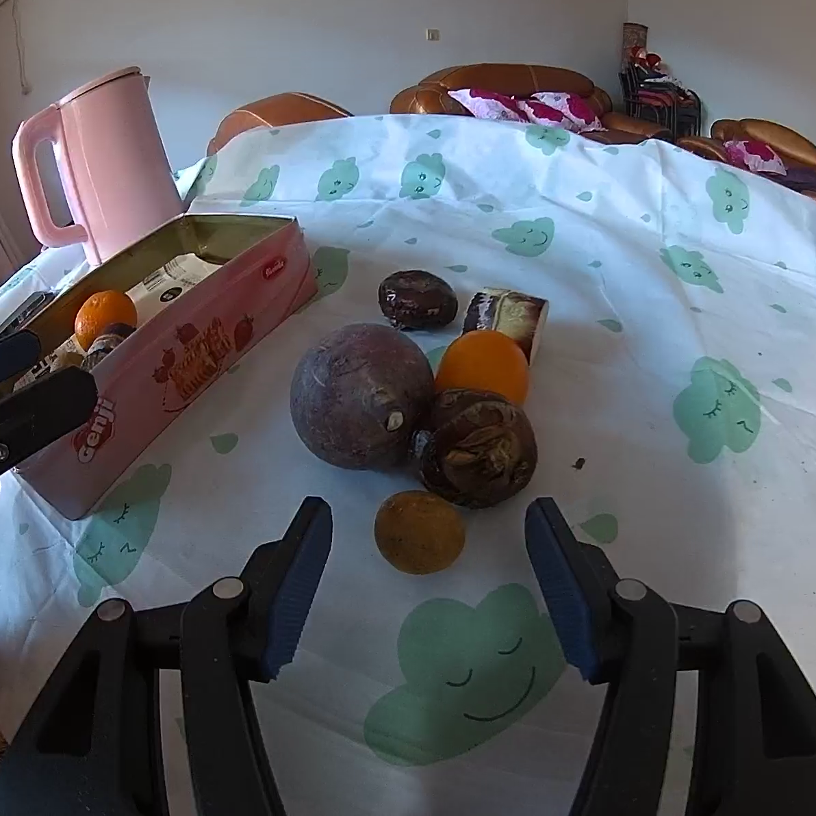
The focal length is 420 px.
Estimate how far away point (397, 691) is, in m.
0.097
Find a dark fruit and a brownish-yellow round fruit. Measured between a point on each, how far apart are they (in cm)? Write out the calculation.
Dark fruit: pixel (361, 387), depth ≈ 12.2 cm
Brownish-yellow round fruit: pixel (419, 530), depth ≈ 11.5 cm
Offset across the image ≈ 4.4 cm
Depth offset = 12.2 - 11.5 = 0.7 cm
Total distance = √(offset across the image² + depth offset²) = √(4.4² + 0.7²) = 4.5 cm
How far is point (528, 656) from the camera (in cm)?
10.1
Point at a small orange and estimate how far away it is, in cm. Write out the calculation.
Position in the image: (480, 360)
Opposite edges: (442, 357), (528, 371)
Span in pixels = √((528 - 442)² + (371 - 357)²) = 87 px
Real span ≈ 3.2 cm
Depth = focal length · real span / span in pixels = 420 · 3.2 / 87 = 15.4 cm
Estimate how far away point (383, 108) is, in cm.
226.6
